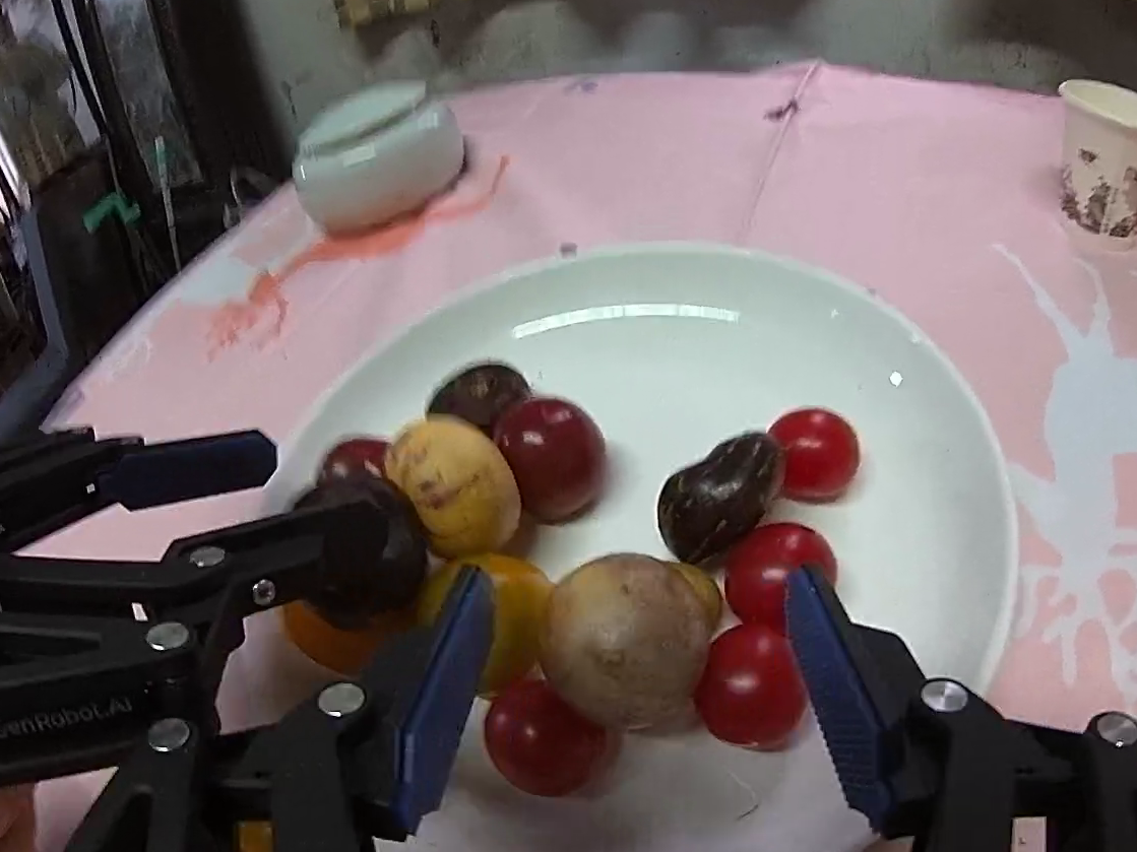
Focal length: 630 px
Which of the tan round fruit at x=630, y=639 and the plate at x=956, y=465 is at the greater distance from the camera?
The plate.
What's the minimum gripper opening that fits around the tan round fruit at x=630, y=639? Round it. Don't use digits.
Four centimetres.
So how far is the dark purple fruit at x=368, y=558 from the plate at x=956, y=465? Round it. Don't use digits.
Seventeen centimetres.
